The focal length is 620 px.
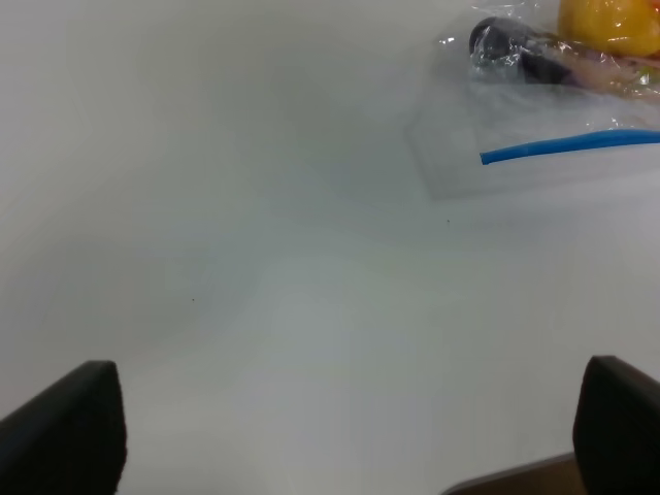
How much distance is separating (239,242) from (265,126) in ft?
0.414

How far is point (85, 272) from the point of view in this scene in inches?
18.37

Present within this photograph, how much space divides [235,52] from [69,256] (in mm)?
261

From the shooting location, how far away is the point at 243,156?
533mm

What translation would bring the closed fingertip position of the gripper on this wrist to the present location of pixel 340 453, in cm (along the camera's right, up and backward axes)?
(0.0, -9.6, -26.9)

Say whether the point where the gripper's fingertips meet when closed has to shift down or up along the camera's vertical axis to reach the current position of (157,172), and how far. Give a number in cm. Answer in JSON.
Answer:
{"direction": "up", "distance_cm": 9.5}

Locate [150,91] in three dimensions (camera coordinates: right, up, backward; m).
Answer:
(-0.170, 0.147, -0.576)

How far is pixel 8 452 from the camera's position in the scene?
8.8 centimetres

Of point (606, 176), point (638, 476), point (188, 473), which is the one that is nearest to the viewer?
point (638, 476)

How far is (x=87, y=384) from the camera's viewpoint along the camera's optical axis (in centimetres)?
10.9

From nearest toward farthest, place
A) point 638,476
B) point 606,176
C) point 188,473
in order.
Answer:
point 638,476, point 188,473, point 606,176

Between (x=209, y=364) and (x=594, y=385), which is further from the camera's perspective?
(x=209, y=364)

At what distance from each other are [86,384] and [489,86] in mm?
546

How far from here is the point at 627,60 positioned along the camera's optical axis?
570 mm

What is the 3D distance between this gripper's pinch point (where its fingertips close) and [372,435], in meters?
0.290

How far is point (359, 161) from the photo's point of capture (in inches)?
21.06

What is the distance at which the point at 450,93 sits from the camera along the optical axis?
58.8 cm

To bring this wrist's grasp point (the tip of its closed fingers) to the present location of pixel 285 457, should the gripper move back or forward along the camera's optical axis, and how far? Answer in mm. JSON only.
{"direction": "forward", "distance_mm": 268}

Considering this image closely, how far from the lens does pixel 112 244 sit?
0.480 m

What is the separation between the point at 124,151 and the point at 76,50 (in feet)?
0.503

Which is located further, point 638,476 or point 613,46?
point 613,46

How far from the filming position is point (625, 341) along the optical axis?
439 mm

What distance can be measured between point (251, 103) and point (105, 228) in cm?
17.4

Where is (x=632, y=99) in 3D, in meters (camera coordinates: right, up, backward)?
(0.274, 0.140, -0.583)

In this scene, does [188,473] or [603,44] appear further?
[603,44]

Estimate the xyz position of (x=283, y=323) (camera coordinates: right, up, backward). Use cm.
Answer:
(-3.8, -5.1, -44.6)

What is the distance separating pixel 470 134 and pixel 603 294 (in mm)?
182
